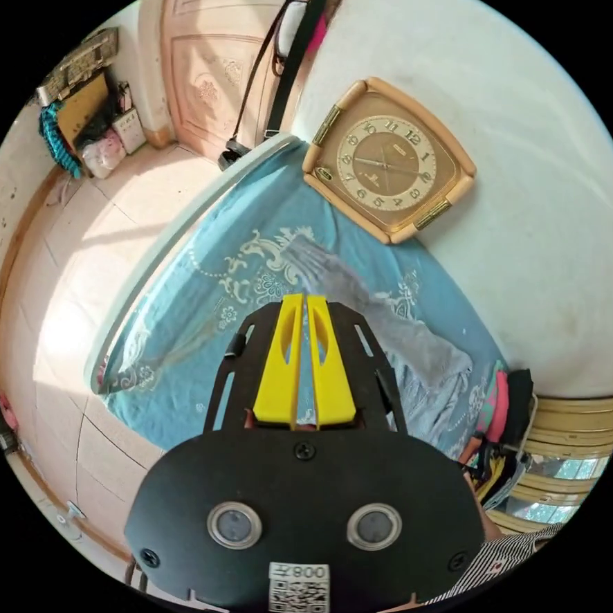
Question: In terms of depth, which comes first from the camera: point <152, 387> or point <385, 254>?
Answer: point <152, 387>

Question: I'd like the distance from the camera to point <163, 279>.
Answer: about 15.1 inches

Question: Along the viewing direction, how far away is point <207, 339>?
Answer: about 16.0 inches

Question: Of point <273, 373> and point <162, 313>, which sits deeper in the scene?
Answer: point <162, 313>

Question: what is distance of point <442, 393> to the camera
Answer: about 22.5 inches

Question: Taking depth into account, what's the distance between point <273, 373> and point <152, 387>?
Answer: about 18.8 inches

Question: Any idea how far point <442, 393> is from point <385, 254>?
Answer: about 21.3 inches

